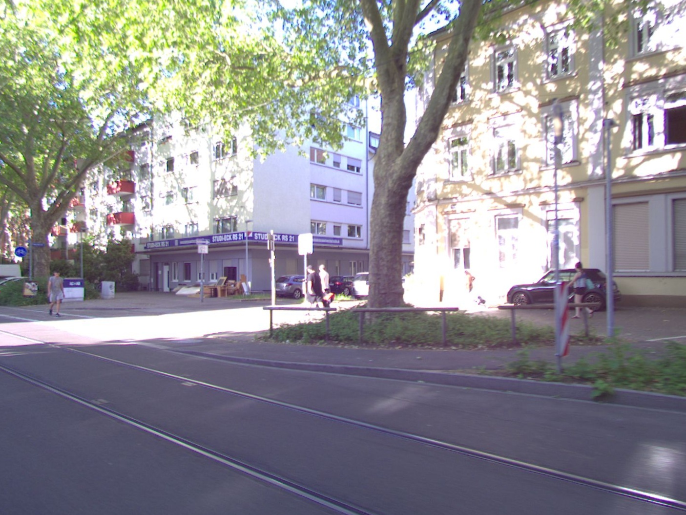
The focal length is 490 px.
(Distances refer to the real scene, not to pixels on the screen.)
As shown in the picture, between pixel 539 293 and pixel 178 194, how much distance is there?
3093 cm

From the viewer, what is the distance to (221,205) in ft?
118

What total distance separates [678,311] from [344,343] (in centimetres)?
1270

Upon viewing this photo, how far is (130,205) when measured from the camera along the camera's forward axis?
45.5 meters

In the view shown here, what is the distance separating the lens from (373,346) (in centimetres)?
994

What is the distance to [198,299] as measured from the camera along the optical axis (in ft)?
104

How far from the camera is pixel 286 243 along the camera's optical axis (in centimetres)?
3355

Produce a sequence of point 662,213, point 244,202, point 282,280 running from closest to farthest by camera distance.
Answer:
point 662,213 < point 282,280 < point 244,202

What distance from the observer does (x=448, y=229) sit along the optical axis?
23253 millimetres

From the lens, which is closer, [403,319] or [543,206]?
[403,319]

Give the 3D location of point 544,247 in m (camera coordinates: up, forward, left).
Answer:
(0.40, 20.18, -8.32)

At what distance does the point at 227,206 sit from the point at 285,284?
27.0ft

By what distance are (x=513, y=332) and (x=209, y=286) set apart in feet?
96.5

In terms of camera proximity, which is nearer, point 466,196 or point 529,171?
point 529,171

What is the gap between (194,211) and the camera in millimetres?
38334

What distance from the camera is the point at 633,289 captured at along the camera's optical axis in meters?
18.0

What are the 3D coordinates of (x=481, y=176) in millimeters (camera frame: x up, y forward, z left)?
(3547, 22130, -6259)

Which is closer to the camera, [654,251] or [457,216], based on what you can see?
[654,251]

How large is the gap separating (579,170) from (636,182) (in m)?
2.06

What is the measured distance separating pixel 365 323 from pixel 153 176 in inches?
1432

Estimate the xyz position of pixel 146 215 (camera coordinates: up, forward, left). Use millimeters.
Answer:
(3630, 43496, 17542)

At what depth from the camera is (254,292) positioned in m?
33.1

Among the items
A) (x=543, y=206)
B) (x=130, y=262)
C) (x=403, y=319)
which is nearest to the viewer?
(x=403, y=319)
